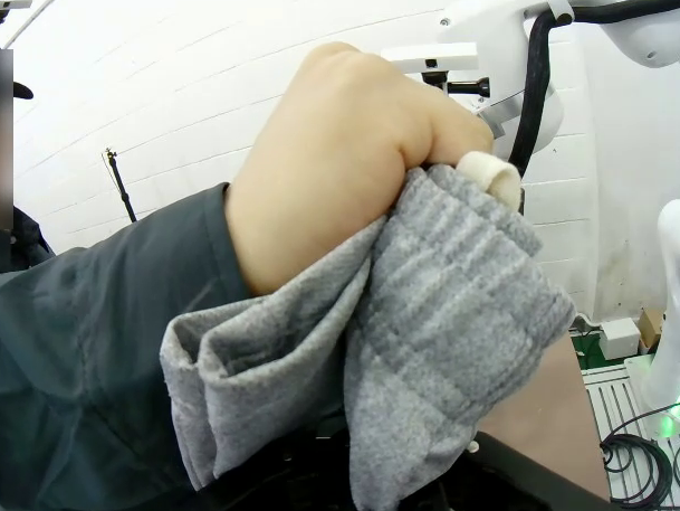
- What's the as-the-crow-flies distance from the surface at <323, 11> to the surface at <255, 11>? [feet]
- 1.0 feet
- Verify: the surface at <571, 451> has smaller depth from the camera than the surface at <204, 104>. (yes/no)
- Yes
- What's the camera's distance to the surface at <323, 11>? [feet]
- 4.7 feet
- what is distance of the surface at <610, 342> to the camera
[feet]
- 4.3 feet
- i need the depth for the surface at <210, 111>
[feet]
- 5.6 feet
